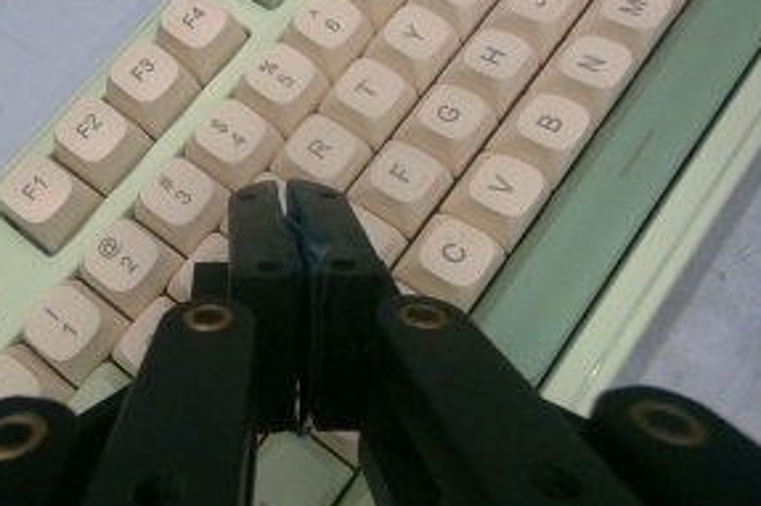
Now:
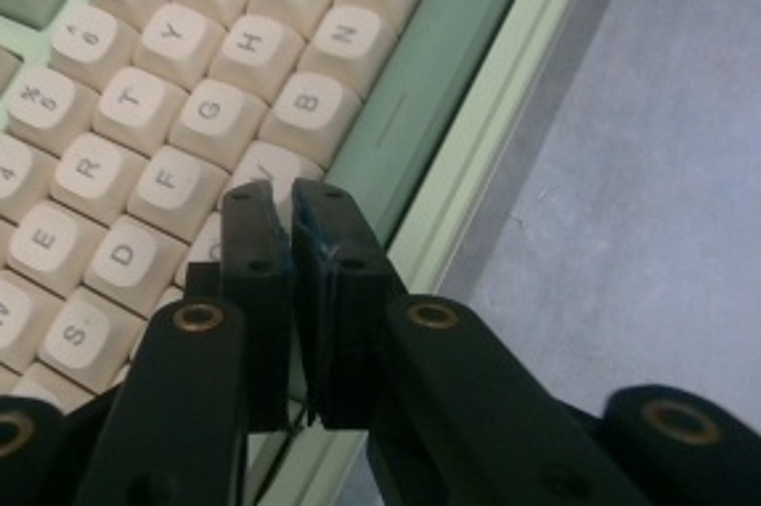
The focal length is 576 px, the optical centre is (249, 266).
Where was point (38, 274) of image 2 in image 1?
hidden
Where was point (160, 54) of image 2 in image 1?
[401, 52]
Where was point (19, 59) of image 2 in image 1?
[247, 33]
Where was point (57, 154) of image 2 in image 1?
[282, 131]
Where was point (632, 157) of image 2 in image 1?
out of view
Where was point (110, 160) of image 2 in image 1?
[343, 144]
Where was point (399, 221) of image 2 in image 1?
[624, 252]
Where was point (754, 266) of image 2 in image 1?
out of view
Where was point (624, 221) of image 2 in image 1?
out of view
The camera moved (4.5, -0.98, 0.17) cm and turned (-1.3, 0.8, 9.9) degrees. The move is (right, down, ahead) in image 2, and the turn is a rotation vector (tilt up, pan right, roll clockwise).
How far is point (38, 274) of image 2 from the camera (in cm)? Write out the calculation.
In image 1: hidden, so can't triangulate
Depth by eye ≈ 12.4 cm
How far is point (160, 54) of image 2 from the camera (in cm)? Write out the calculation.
In image 1: (401, 52)
Lens distortion: small
With the camera's turn undone = (401, 52) rotated by (1.3, -0.8, -9.9) degrees = (353, 15)
Shift in x = 353 − 160 = 193 px
Pixels from centre = 353 − 249 = 104 px
Depth = (focal length × move right − pixels from centre × move ahead) ÷ shift = (576 × 4.5 − 104 × 0.17) ÷ 193 = (2592 − 17.68) ÷ 193 = 2574.32 ÷ 193 = 13.3 cm
